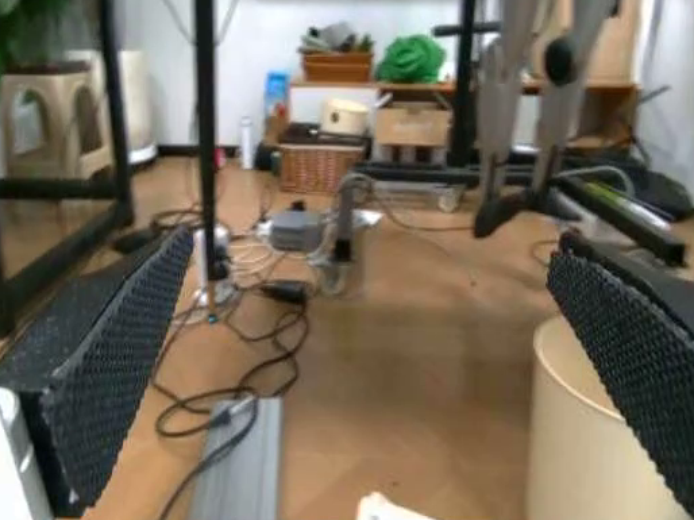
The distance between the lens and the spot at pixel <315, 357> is 1.1 meters.
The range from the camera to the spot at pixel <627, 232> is 1.5 meters.
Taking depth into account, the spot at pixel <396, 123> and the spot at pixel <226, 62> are 1.1 meters apart.
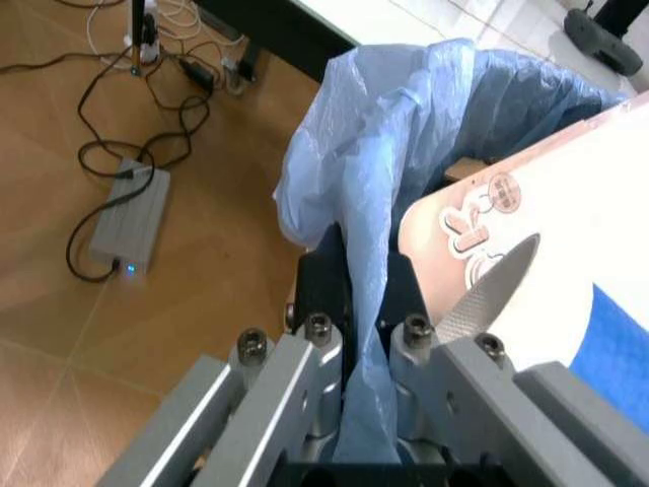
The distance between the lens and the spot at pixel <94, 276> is 0.8 meters.
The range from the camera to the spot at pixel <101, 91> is 1.0 meters.
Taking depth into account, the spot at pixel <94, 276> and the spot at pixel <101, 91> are 0.5 meters apart.
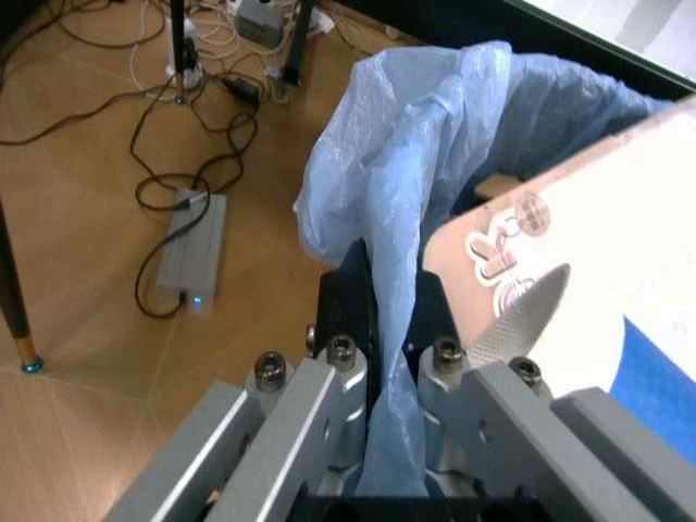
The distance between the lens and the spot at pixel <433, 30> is 0.3 meters.
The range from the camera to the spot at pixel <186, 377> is 0.8 meters.
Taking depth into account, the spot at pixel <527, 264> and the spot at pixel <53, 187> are 1.2 meters apart.
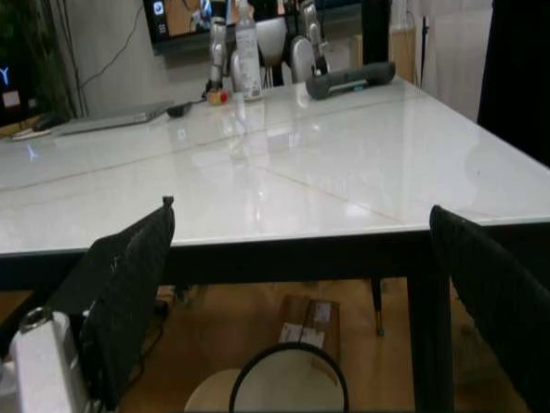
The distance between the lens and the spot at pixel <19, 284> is 0.3 meters.
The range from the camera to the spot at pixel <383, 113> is 0.5 meters.
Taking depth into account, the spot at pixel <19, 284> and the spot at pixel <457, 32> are 1.9 meters apart.
